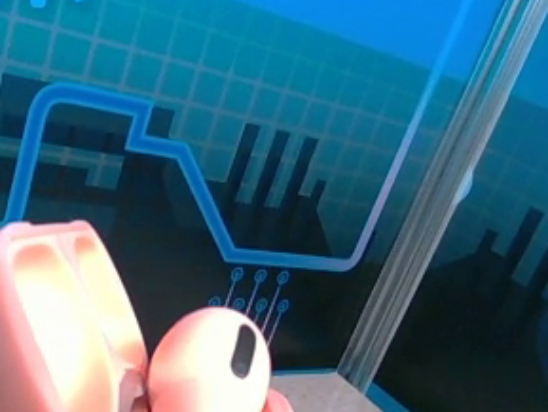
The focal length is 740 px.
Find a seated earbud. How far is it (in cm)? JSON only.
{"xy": [209, 373], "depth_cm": 8.1}
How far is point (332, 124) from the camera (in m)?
0.82
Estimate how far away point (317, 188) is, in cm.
86.1
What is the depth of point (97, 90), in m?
0.66
